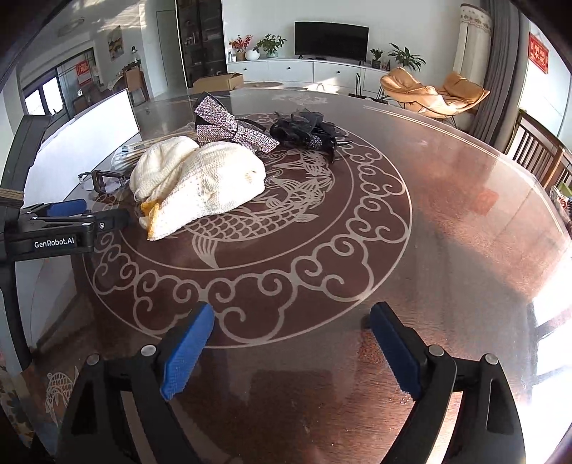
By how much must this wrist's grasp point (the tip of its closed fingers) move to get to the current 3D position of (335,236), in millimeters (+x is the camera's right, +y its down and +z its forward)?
(29, -42, 20)

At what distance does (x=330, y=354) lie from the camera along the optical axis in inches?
3.99

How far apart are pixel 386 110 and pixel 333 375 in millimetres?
437

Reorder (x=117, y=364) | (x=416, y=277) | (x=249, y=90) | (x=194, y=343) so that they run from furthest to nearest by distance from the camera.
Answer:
(x=249, y=90), (x=416, y=277), (x=194, y=343), (x=117, y=364)

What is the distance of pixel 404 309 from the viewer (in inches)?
4.52

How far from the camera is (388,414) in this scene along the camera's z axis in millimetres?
78

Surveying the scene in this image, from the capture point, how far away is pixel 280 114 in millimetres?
296

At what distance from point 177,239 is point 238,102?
0.342 meters

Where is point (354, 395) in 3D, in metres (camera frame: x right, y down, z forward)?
(0.031, 0.074, 0.087)

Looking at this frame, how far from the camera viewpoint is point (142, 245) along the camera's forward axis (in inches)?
5.71

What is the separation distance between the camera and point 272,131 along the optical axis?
0.208 m

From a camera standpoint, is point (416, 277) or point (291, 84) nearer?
point (416, 277)

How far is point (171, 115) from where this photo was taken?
351 millimetres

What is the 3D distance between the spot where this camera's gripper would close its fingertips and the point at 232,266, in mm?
44

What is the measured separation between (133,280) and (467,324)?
228mm

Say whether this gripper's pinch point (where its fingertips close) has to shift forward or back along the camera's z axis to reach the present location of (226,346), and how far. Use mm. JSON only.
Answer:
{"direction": "back", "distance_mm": 25}

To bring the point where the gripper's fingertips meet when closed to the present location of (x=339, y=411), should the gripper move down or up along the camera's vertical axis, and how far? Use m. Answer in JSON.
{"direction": "down", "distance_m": 0.044}

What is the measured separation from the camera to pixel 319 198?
6.82 inches

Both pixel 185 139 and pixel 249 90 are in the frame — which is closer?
pixel 185 139

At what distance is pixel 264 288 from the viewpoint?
12.6cm

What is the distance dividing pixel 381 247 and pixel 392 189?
0.072 m

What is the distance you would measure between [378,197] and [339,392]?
150mm

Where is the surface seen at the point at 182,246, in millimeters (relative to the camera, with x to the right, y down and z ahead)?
(-77, 1, 145)

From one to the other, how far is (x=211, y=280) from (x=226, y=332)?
3.5 centimetres

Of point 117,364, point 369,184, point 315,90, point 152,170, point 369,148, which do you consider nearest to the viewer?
point 117,364

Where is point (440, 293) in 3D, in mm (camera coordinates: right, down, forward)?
(98, 32, 119)

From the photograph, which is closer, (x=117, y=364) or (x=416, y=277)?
(x=117, y=364)
